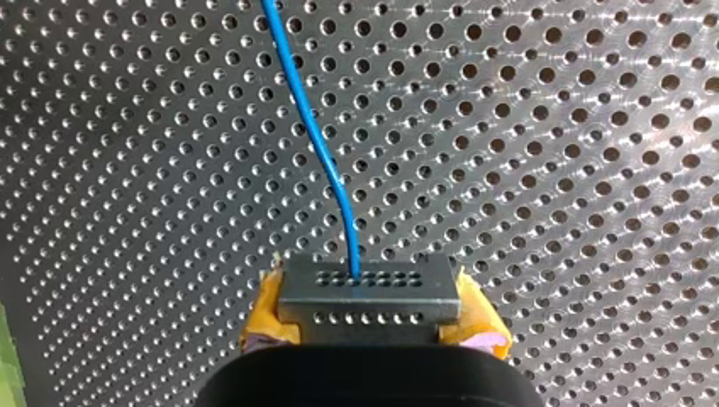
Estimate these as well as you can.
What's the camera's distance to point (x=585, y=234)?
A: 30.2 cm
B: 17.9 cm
A: 30.2 cm

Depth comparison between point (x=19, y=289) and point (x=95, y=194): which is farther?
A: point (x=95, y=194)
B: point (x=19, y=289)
B: point (x=19, y=289)

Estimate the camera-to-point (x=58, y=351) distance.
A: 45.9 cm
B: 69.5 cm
A: 45.9 cm

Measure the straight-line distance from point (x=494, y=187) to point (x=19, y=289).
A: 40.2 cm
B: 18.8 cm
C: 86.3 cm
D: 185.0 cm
A: 40.2 cm

